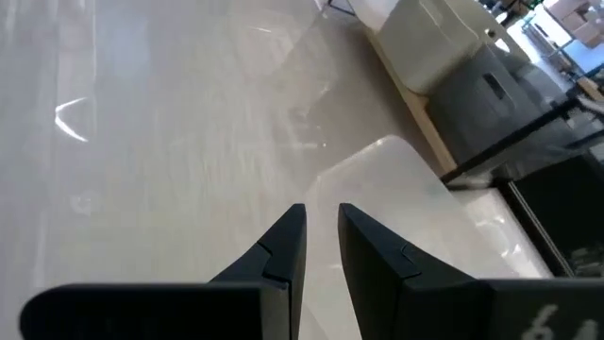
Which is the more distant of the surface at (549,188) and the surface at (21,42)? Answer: The surface at (549,188)
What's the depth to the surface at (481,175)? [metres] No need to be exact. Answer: Roughly 0.42 m
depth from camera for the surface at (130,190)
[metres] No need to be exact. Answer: Roughly 0.22 m
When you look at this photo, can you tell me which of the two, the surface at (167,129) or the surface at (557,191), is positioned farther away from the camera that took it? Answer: The surface at (557,191)
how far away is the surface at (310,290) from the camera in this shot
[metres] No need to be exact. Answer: Roughly 0.24 m
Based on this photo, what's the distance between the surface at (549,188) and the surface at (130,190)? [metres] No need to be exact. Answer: Roughly 2.88 m
